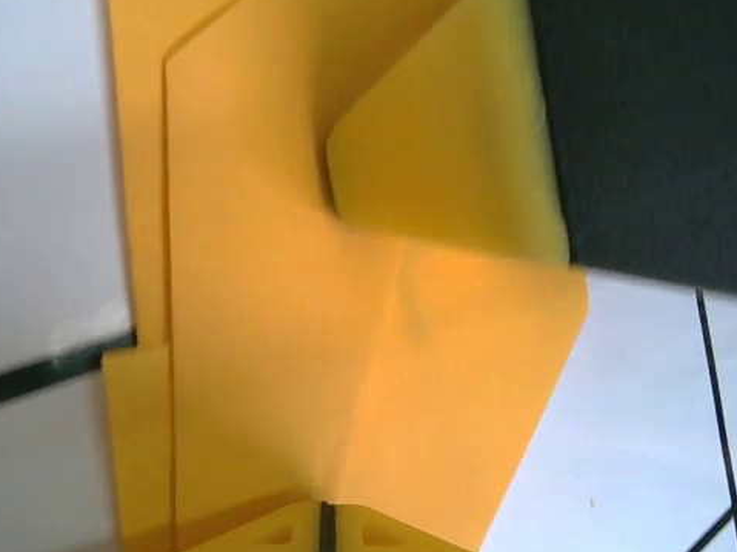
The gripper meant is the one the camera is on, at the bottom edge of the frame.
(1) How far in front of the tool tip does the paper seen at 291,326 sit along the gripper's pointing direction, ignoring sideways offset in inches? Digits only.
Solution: 0.6
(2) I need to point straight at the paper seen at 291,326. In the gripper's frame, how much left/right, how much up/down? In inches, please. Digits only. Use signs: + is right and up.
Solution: (-0.2, 1.1)
